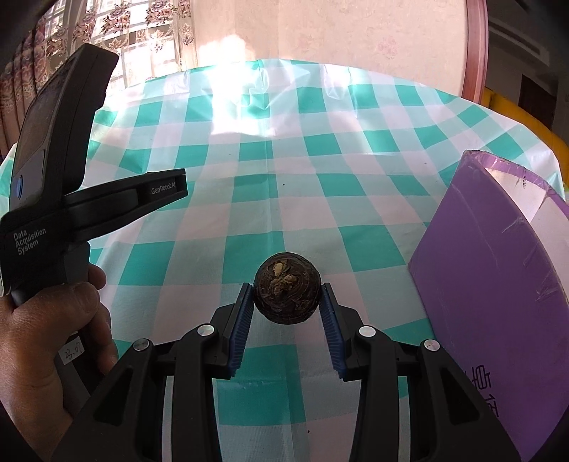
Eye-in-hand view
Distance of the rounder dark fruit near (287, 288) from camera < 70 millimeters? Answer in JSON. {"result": false}
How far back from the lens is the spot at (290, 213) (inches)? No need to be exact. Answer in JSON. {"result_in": 9}
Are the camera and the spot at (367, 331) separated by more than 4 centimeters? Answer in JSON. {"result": true}
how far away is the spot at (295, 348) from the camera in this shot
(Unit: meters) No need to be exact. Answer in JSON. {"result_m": 0.14}
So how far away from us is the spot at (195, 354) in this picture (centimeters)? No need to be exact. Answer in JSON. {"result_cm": 6}
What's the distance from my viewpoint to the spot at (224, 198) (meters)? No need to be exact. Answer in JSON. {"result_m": 0.26}
